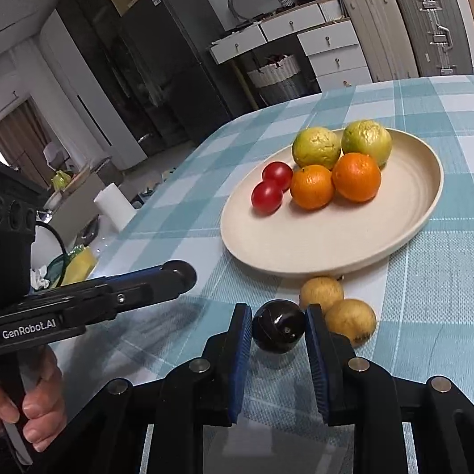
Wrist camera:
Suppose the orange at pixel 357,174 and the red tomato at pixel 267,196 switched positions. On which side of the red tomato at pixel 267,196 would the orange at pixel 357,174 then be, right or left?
Left.
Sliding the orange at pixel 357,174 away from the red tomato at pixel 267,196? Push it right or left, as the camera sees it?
Right.
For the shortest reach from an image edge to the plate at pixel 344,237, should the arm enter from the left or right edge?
Right.
